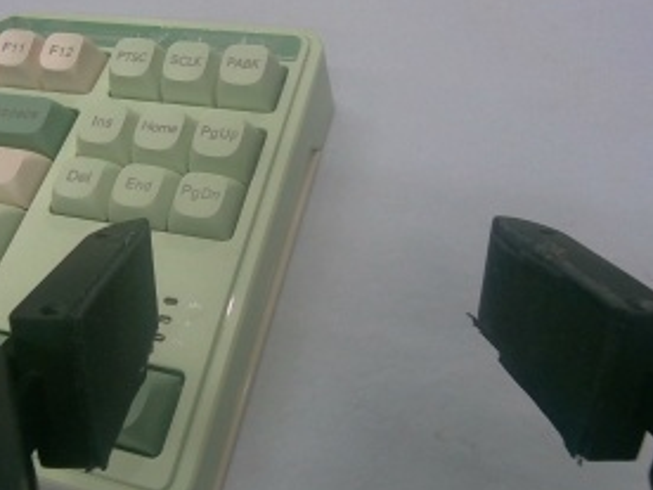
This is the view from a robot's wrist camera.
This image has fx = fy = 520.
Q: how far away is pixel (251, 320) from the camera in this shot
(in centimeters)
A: 13.5 cm
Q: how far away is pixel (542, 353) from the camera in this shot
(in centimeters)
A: 8.6 cm
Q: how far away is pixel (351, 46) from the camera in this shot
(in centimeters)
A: 21.9 cm
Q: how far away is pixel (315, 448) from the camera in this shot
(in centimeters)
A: 13.2 cm
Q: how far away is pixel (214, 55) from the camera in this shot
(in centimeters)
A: 15.8 cm
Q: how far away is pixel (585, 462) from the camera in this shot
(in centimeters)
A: 12.9 cm
